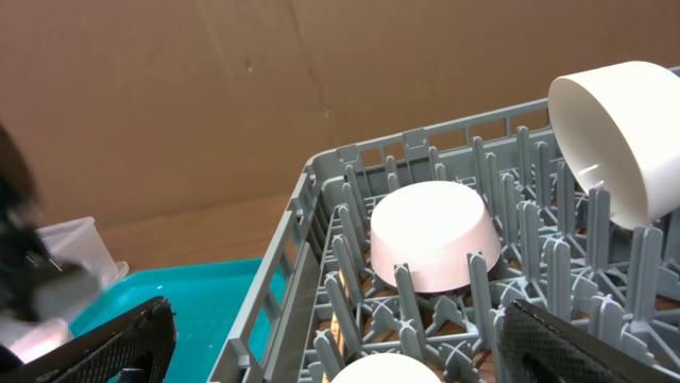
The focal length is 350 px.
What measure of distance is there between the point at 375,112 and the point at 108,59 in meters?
0.48

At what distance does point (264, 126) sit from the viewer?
61.8 cm

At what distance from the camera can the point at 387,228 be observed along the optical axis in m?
0.30

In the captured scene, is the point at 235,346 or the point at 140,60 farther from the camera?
the point at 140,60

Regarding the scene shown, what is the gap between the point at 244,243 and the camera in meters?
0.54

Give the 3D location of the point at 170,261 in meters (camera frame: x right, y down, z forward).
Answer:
(-0.268, 0.114, 0.553)

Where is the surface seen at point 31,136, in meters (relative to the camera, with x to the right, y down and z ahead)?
(-0.633, -0.111, 0.707)

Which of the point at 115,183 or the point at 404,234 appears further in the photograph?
the point at 115,183

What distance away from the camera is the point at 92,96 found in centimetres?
64.4

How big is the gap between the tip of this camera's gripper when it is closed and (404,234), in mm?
195

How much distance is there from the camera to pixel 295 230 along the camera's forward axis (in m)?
0.36

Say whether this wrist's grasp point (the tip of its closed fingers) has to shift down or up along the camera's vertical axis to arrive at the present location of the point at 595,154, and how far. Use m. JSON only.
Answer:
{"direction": "up", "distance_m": 0.062}

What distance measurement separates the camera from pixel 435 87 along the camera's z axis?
545 millimetres

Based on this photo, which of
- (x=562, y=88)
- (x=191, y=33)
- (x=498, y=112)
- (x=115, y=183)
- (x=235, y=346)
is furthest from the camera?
(x=115, y=183)

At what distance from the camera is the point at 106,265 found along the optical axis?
20.56 inches

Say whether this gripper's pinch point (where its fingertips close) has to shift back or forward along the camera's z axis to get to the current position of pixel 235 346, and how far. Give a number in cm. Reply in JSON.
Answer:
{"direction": "forward", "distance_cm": 12.5}

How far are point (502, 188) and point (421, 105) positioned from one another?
0.27 meters

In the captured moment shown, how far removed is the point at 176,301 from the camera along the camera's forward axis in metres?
0.44

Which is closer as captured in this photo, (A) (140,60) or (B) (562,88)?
(B) (562,88)

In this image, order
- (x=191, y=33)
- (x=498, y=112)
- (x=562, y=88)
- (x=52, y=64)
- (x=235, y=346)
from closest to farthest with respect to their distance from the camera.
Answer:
(x=235, y=346)
(x=562, y=88)
(x=498, y=112)
(x=191, y=33)
(x=52, y=64)

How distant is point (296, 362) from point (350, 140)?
0.40 metres

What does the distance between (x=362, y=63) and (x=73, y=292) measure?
1.542ft

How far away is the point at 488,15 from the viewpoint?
491 millimetres

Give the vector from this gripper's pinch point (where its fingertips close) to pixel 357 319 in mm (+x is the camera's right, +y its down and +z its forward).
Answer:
(19, 83, 220)

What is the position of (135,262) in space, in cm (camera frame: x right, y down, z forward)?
(-34.5, 12.3, 58.7)

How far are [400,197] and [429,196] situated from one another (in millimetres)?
29

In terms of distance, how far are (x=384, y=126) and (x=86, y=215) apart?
27.58 inches
